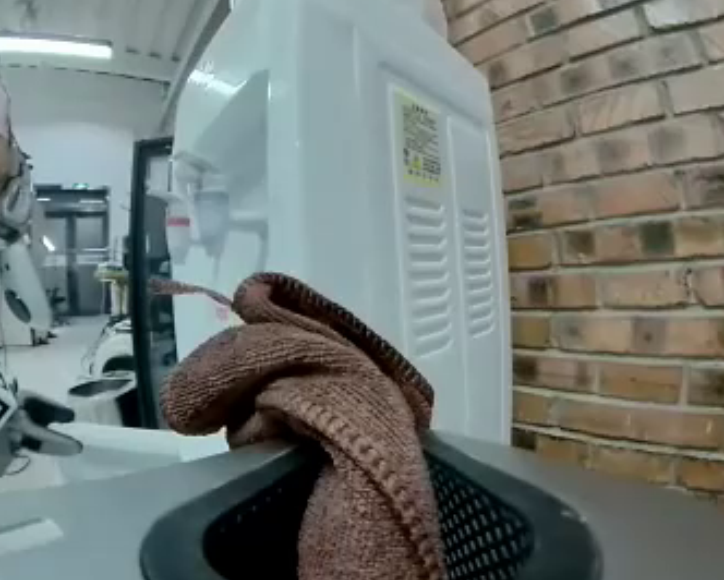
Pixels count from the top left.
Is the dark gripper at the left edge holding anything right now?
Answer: No, its fingers look empty and nothing appears to be held between them.
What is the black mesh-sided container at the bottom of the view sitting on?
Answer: It is sitting on a grey surface.
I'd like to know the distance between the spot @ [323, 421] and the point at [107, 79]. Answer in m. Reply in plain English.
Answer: They're about 4.392 m apart.
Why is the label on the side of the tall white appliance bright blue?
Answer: The label is actually yellow, with dark printing on it.
